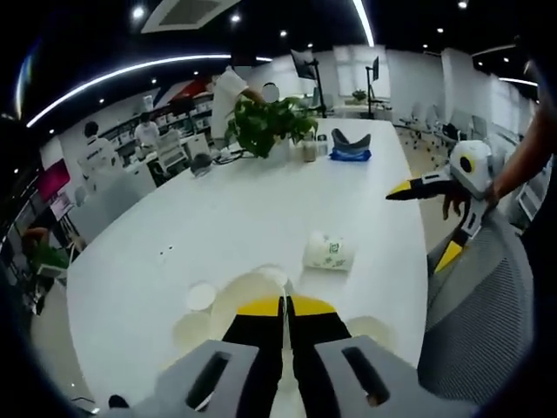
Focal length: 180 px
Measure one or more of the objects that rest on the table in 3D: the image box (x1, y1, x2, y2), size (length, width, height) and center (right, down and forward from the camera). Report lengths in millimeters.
- white paper cup: [303, 232, 355, 271]; [85, 41, 68]; [89, 86, 308] mm

